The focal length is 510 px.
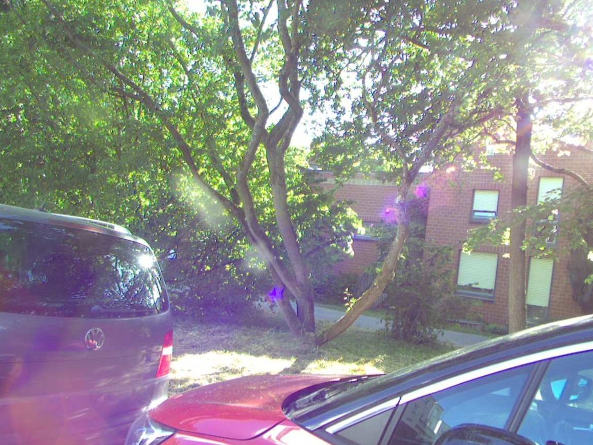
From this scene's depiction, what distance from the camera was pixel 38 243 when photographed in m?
2.73

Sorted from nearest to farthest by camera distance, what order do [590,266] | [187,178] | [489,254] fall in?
[187,178]
[590,266]
[489,254]

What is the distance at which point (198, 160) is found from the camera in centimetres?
960

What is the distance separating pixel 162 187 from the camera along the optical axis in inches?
349

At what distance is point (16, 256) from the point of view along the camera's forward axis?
2622mm

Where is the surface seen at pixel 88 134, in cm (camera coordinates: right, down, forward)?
(-319, -129, 817)

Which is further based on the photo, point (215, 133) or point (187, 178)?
point (187, 178)

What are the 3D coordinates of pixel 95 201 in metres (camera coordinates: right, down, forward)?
(-3.09, -0.30, 8.09)

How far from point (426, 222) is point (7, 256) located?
19.8m

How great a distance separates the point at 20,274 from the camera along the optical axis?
107 inches

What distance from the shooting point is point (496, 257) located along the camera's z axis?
18.7 m

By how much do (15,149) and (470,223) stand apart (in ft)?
51.1

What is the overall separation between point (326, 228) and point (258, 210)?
6.97ft

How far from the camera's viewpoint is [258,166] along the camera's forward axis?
30.6 ft

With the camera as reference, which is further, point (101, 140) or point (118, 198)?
point (101, 140)

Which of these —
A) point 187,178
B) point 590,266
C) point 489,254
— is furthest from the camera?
point 489,254

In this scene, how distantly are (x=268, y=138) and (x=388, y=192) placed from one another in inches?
620

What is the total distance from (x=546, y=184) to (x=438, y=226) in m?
4.05

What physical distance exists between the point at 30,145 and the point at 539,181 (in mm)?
16383

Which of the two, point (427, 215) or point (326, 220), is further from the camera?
point (427, 215)

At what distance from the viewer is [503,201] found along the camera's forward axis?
18.6 meters

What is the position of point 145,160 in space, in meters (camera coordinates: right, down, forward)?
(-2.53, -1.00, 8.85)

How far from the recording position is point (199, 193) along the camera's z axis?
10760 mm
